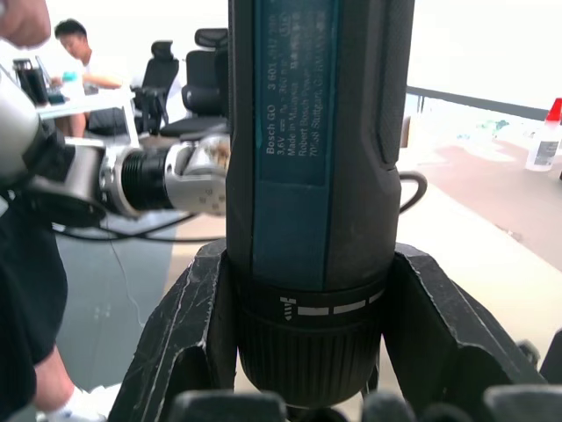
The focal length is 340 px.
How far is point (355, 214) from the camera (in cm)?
6.5
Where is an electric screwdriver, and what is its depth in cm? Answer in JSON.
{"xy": [319, 66], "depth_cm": 5.9}
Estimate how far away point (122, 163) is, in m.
0.281
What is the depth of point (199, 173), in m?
0.273
